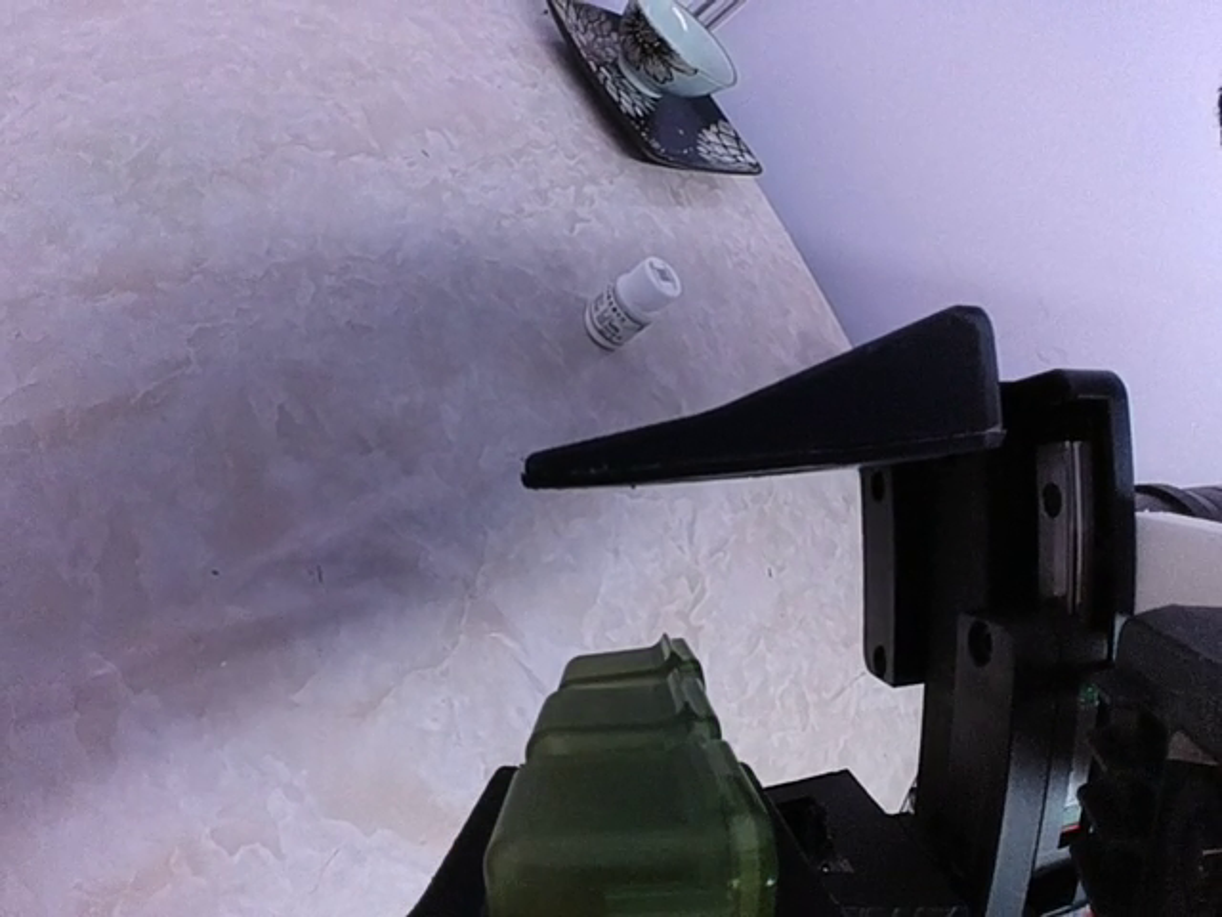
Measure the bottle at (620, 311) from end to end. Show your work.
Actual size ≈ 5.7 cm
Edges: (590, 336), (673, 269)
Apparent size = √((673 - 590)² + (336 - 269)²) = 107 px
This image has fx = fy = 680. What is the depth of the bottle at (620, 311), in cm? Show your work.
Depth = focal length × actual size / apparent size = 680 × 5.7 / 107 = 36.2 cm
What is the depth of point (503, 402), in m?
0.301
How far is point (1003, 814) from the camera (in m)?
0.085
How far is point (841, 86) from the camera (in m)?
0.620
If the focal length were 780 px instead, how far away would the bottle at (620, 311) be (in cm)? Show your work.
Depth = focal length × actual size / apparent size = 780 × 5.7 / 107 = 41.6 cm
